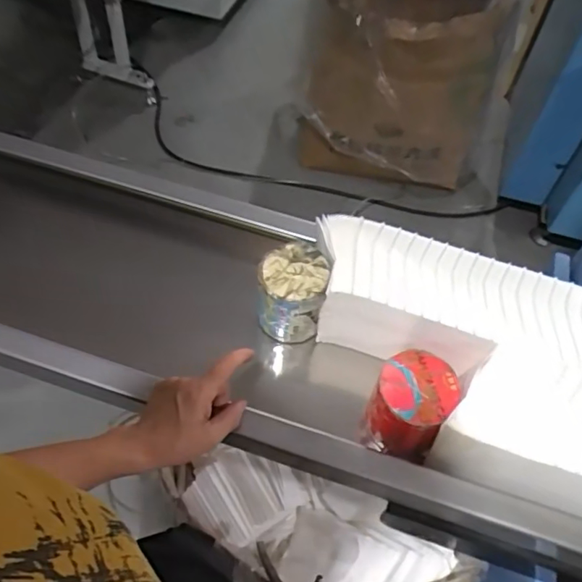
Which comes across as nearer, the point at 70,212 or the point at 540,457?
the point at 540,457

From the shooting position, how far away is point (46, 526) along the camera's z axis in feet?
0.93

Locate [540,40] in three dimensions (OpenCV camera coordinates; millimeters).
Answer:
(930, -936, 2025)

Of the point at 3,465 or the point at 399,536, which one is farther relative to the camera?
the point at 399,536

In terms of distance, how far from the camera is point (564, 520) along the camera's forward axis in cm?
54.6

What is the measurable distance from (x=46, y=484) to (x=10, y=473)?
22mm

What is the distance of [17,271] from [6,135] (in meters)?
0.25

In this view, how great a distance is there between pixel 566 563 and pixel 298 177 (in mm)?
1724

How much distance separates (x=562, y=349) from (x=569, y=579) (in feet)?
0.84

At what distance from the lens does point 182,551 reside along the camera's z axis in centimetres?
50.1

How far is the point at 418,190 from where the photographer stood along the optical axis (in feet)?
6.80

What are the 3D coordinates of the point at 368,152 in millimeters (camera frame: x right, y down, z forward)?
(279, -501, 1962)

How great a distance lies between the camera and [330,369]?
0.70 metres

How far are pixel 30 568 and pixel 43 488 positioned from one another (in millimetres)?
50

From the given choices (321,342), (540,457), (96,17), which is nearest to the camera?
(540,457)

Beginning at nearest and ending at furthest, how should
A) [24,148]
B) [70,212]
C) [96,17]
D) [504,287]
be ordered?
[504,287] → [24,148] → [70,212] → [96,17]

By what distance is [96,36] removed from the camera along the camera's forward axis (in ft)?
6.65

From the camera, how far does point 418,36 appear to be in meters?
1.55

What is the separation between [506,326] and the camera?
0.58m

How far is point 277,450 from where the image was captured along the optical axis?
0.56 meters

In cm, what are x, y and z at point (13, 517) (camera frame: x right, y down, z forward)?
(-13.9, 11.3, 27.2)

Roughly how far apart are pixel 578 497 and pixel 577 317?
18.7 cm

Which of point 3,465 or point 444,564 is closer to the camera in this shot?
point 3,465
